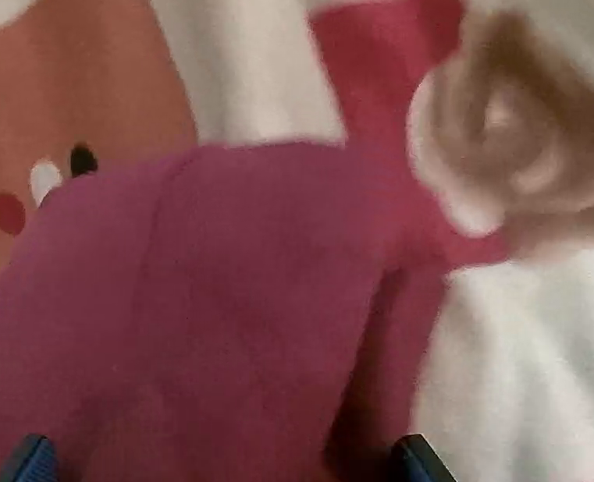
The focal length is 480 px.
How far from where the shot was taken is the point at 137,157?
0.26 meters

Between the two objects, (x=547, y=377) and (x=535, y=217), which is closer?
(x=547, y=377)

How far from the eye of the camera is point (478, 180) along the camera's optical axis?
0.20 meters

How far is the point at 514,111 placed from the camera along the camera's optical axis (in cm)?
20.4

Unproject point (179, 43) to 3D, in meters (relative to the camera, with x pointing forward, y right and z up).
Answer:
(0.237, -0.058, 0.107)

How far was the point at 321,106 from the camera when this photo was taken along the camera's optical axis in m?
0.23

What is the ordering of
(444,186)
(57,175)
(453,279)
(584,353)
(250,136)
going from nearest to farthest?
(584,353) < (453,279) < (444,186) < (250,136) < (57,175)

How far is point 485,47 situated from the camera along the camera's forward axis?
211 mm

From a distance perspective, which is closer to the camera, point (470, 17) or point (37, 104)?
point (470, 17)

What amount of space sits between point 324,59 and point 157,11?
9.4 centimetres

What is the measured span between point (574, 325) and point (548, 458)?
0.04 meters

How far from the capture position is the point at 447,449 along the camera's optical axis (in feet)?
0.43

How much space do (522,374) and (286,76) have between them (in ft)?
0.56

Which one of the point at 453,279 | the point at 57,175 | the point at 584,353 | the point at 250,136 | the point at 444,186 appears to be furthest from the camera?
the point at 57,175

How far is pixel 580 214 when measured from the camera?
0.16 m

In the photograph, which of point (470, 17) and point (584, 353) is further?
point (470, 17)

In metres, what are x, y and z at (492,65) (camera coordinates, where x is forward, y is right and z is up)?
(0.211, 0.097, 0.087)

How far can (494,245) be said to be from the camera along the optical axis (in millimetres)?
171

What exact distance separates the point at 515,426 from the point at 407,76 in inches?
6.47

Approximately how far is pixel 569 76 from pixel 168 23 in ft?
0.66

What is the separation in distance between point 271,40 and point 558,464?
212 mm

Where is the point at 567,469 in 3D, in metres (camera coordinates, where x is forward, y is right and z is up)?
(0.107, 0.078, -0.058)

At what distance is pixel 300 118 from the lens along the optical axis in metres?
0.23
